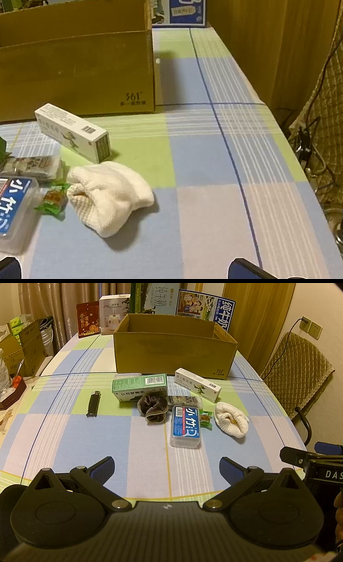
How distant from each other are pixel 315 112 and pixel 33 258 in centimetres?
91.6

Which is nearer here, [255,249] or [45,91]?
[255,249]

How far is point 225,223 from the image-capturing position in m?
0.31

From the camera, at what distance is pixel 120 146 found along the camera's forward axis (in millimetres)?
408

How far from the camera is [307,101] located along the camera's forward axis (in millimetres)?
973

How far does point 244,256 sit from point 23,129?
357mm

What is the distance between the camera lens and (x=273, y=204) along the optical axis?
33.2 centimetres

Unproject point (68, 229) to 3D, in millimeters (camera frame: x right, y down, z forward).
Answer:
(-104, 90, 300)

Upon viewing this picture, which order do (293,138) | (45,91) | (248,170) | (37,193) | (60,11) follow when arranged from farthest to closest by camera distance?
(293,138)
(60,11)
(45,91)
(248,170)
(37,193)

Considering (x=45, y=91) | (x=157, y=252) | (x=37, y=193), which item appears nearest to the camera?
(x=157, y=252)

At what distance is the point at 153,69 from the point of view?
42.2 cm

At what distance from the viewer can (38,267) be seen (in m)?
0.26

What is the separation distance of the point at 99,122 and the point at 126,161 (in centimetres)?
9.8

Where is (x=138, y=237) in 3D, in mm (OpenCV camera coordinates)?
(-31, 94, 296)

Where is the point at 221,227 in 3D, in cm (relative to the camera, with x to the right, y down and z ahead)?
(5.2, 8.7, 30.8)

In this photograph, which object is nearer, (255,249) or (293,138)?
(255,249)

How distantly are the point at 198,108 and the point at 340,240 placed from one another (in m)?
0.32

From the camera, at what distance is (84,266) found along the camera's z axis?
26.6 centimetres

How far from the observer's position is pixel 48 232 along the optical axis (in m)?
0.29

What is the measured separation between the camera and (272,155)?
15.64 inches

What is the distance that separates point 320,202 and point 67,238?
2.270ft

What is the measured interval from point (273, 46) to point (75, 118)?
0.75m

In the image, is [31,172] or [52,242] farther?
[31,172]
